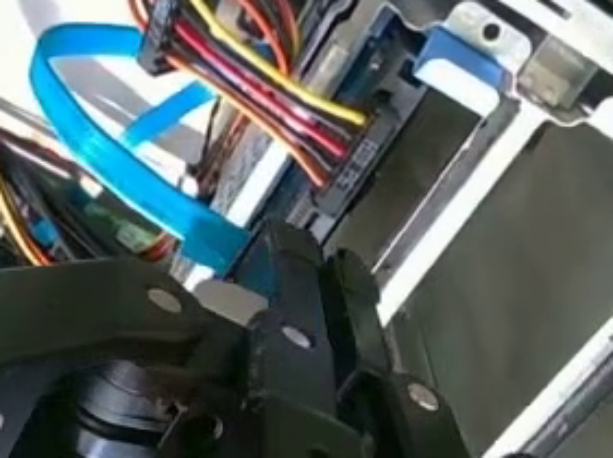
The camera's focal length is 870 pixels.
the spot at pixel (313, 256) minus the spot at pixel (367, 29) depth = -0.034 metres
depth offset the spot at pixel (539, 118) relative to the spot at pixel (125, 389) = 0.074 metres
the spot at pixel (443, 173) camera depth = 0.188 metres
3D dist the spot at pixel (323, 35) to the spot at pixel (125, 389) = 0.135 metres
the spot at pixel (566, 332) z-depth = 0.218 metres
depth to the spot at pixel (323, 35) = 0.221 metres
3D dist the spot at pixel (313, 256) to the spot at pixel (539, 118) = 0.060 metres
